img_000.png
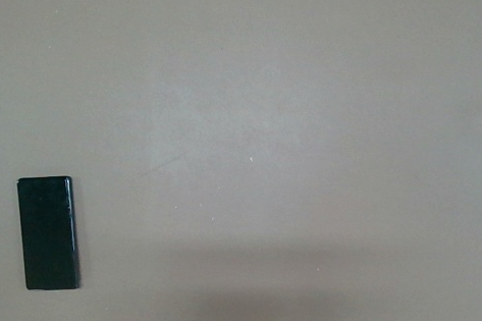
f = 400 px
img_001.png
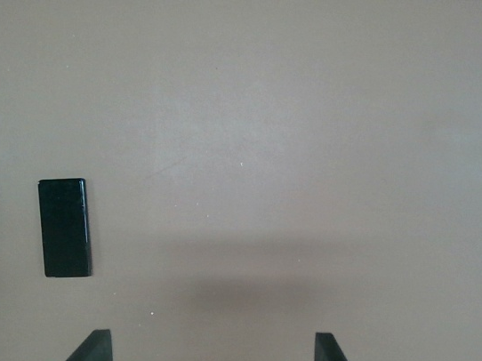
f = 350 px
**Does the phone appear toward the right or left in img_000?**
left

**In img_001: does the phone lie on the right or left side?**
left

